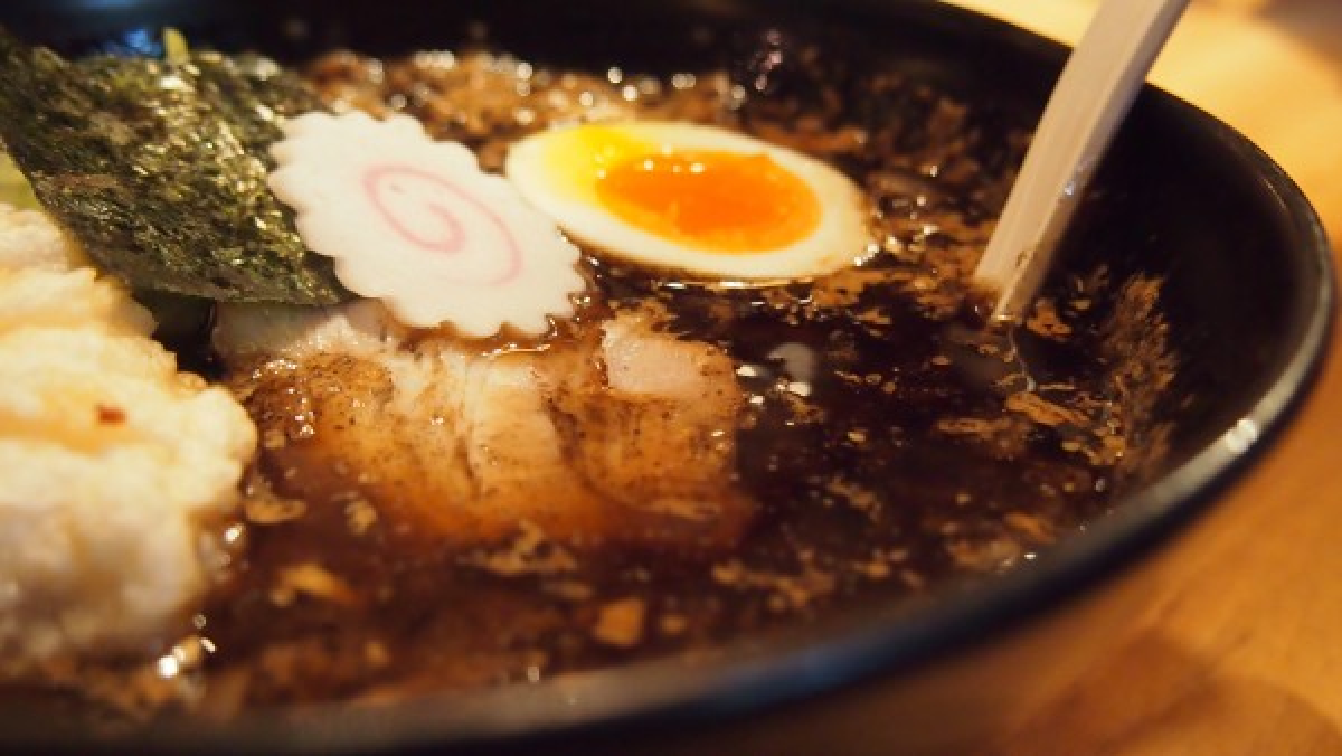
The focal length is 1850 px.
closer to camera (the chashu pork slice seen at (493, 428) vs the egg white seen at (611, 233)): the chashu pork slice
measured distance the chashu pork slice seen at (493, 428) to the egg yolk seen at (712, 200): 64 mm
the egg yolk seen at (712, 200) distance to camera: 268 mm
real length of the egg white seen at (611, 233): 53 mm
